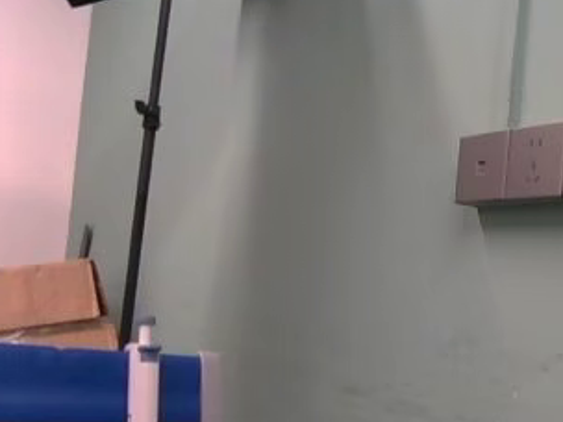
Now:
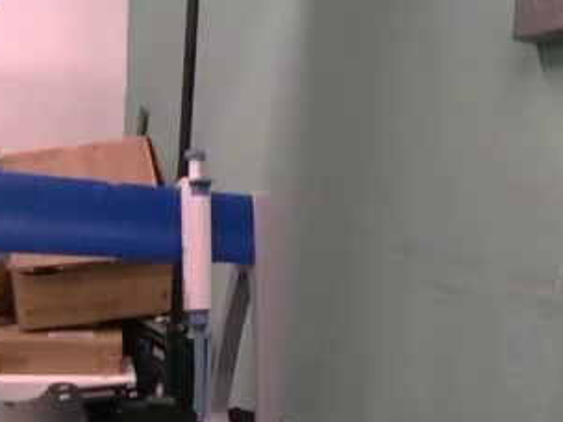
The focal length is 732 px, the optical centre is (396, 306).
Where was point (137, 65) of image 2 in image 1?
[84, 185]
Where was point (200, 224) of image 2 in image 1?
[148, 391]
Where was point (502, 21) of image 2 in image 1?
[445, 185]
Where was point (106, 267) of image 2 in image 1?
hidden
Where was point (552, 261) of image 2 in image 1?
[493, 416]
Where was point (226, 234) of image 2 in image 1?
[173, 395]
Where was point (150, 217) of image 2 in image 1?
[96, 382]
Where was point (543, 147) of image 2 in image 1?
[484, 305]
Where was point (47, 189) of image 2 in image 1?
out of view
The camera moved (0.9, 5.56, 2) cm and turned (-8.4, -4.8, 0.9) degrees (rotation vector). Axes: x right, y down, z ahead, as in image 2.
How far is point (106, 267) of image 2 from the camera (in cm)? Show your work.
Same point in image 1: hidden, so can't triangulate
Estimated depth ≈ 180.2 cm
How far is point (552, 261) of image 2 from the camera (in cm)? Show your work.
Same point in image 1: (493, 416)
Lens distortion: small
Corrected for the turn = (493, 416) rotated by (8.4, 4.8, -0.9) degrees = (556, 307)
Disparity in y = 307 − 261 = 46 px
Pixels from centre = 307 − 306 = 1 px
Depth = (focal length × move down − pixels from centre × move ahead) ÷ disparity = (732 × 5.56 − 1 × 2) ÷ 46 = (4069.92 − 2) ÷ 46 = 4067.92 ÷ 46 = 88.4 cm
